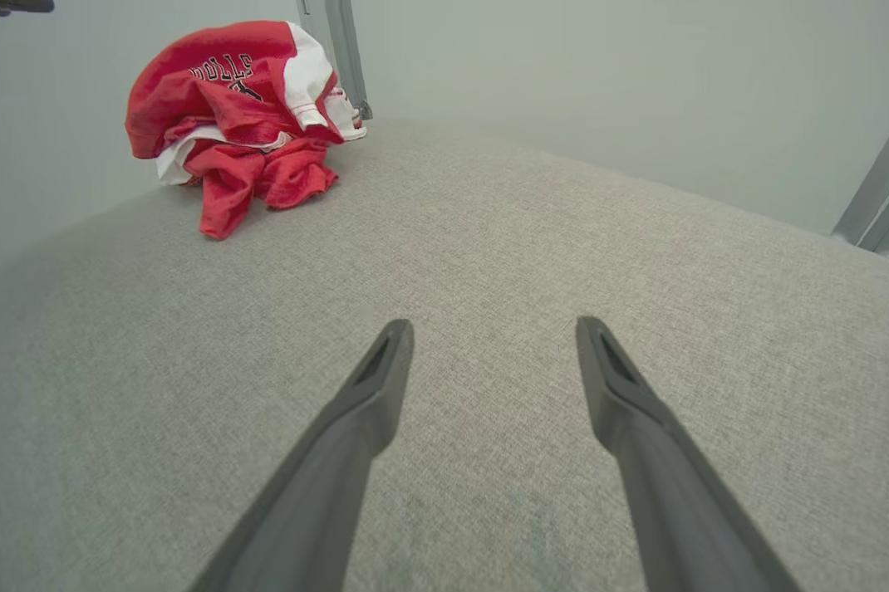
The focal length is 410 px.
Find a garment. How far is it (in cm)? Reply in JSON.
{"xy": [230, 100], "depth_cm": 30.9}
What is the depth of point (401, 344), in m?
0.097
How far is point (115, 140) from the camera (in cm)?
60.2
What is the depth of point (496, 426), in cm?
17.9
